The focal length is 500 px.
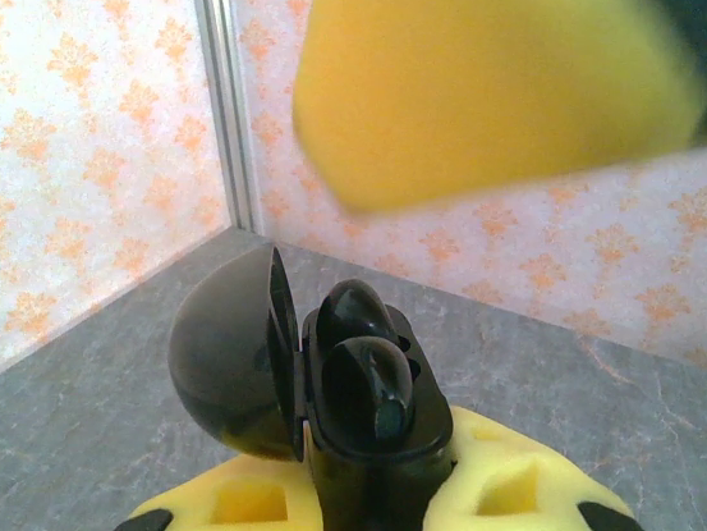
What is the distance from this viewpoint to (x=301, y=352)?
0.280 feet

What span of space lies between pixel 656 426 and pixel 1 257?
693 mm

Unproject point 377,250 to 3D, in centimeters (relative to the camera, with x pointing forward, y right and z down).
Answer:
(75.8, 3.7, -2.3)

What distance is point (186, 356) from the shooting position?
0.066m

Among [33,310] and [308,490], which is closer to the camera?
[308,490]

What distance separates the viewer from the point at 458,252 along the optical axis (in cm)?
69.1

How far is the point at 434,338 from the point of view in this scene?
0.592 metres

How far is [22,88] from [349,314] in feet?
1.900

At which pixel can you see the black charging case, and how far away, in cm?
(379,522), 6.8 cm

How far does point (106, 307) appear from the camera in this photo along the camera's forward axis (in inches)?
25.54

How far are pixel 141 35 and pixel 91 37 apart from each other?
6.5cm

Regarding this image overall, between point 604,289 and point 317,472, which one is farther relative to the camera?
point 604,289

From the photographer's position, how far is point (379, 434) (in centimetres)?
6.4

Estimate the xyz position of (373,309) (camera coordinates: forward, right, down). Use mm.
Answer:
(86, 4, 7)

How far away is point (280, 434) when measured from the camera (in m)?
0.062

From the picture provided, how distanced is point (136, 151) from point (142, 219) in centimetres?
9.2

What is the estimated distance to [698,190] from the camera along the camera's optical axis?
20.00 inches

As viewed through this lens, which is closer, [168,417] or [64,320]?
[168,417]
